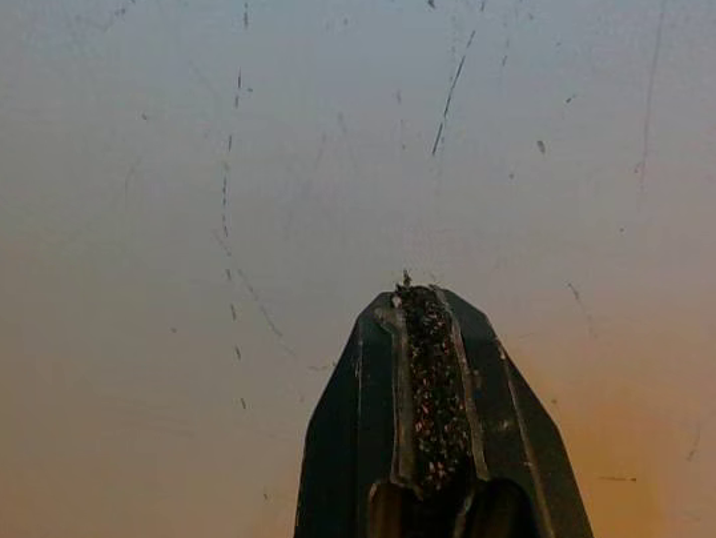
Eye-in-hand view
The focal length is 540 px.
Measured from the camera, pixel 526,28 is 12.4cm away.
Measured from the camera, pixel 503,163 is 13.6cm away.
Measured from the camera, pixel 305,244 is 15.8cm away.
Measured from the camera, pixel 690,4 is 11.5cm away.
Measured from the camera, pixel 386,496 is 6.9cm away.
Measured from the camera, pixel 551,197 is 13.8cm away.
